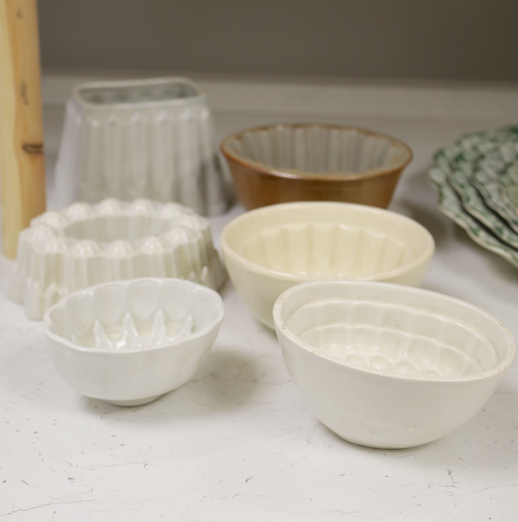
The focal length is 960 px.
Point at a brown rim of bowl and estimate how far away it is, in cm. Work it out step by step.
Pixel: (310, 175)
Edges: (219, 148), (411, 159)
Size in the image = √((411 - 219)² + (159 - 148)²) = 192 px
True size ≈ 18.5 cm
Depth = focal length · true size / size in the image = 960 · 18.5 / 192 = 92.5 cm
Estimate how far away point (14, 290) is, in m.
0.830
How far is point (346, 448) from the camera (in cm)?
65.7
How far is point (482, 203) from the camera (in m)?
0.920
